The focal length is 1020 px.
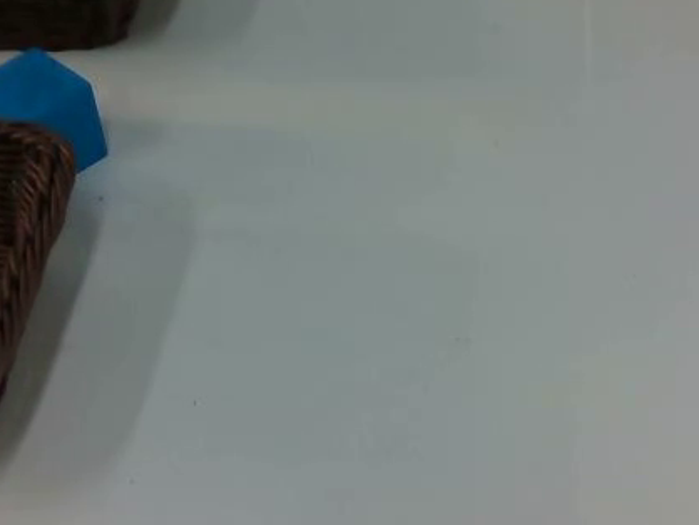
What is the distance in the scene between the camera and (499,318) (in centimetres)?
50.3

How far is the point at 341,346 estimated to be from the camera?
49.1 centimetres

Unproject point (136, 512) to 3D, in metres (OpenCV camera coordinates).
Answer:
(-0.091, 0.107, 0.430)

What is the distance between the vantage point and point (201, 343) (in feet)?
1.619

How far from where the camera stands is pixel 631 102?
61.7 cm

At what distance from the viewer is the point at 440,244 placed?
1.766 ft

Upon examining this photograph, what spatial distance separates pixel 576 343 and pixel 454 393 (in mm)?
67

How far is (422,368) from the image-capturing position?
0.481 m

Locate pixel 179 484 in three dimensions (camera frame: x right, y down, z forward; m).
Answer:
(-0.074, 0.097, 0.440)

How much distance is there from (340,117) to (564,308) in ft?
0.617

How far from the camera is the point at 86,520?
1.404 ft

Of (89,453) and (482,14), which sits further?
(482,14)

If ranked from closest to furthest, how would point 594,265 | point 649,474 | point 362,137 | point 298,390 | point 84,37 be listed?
point 649,474 < point 298,390 < point 594,265 < point 362,137 < point 84,37

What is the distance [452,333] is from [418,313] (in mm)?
20

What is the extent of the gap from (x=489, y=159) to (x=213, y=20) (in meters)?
0.217

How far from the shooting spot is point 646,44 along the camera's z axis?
0.656 metres

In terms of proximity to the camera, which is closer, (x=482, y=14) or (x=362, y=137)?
(x=362, y=137)
